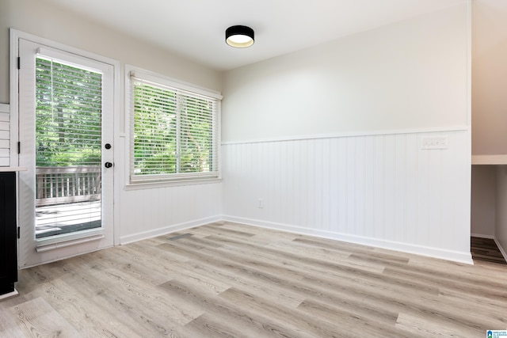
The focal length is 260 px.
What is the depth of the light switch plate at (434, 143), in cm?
270.7
